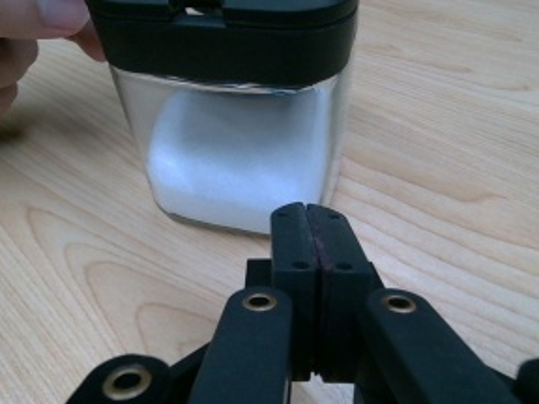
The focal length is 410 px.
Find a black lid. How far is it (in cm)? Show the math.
Pixel: (272, 42)
Edges: (101, 43), (352, 43)
Apparent span = 352 - 101 = 251 px
Actual span ~ 6.6 cm
Distance = focal length * actual span / apparent span = 410 * 6.6 / 251 = 10.8 cm
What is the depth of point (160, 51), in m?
0.11
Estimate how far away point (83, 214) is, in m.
0.17
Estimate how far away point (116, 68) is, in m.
0.11
